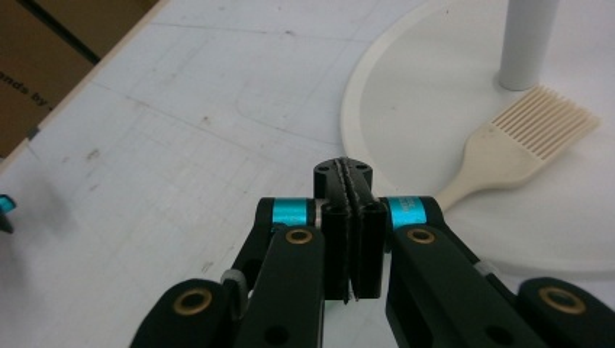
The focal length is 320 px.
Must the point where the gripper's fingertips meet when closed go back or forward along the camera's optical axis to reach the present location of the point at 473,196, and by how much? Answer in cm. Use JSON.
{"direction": "forward", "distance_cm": 3.7}

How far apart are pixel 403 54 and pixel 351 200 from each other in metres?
0.172

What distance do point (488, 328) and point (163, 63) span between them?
0.440 m

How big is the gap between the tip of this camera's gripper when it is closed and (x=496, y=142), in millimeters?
86

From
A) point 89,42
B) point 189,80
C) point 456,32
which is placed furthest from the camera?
point 89,42

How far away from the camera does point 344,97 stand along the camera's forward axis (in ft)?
0.715

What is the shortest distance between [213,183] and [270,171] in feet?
0.164

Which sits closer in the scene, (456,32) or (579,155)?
(579,155)

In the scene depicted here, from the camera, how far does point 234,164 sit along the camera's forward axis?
245 millimetres

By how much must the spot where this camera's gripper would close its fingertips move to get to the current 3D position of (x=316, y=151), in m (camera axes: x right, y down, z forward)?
(-0.002, -0.022, 0.105)

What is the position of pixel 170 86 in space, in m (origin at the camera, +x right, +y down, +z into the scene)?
(-0.156, -0.099, 0.357)

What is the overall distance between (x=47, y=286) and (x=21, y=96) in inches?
68.49

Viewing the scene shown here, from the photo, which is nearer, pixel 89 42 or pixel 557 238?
pixel 557 238

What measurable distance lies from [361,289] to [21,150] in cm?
60.5

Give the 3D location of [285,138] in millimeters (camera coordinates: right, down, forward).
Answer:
(-17, -26, 237)

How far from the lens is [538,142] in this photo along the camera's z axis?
135mm

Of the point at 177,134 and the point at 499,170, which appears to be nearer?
the point at 499,170

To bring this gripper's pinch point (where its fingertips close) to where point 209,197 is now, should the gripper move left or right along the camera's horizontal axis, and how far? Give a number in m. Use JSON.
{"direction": "left", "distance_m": 0.082}

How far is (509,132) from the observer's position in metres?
0.142

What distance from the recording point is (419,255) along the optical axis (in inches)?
2.40

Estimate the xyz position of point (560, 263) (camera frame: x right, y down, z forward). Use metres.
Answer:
(0.100, 0.036, 0.123)

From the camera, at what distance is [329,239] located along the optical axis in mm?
77

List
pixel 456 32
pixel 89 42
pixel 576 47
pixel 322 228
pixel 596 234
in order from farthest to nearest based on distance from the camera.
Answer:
pixel 89 42, pixel 456 32, pixel 576 47, pixel 596 234, pixel 322 228

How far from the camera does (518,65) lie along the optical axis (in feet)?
0.519

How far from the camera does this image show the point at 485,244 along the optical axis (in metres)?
0.136

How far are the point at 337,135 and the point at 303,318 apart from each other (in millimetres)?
178

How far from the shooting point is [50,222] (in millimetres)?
313
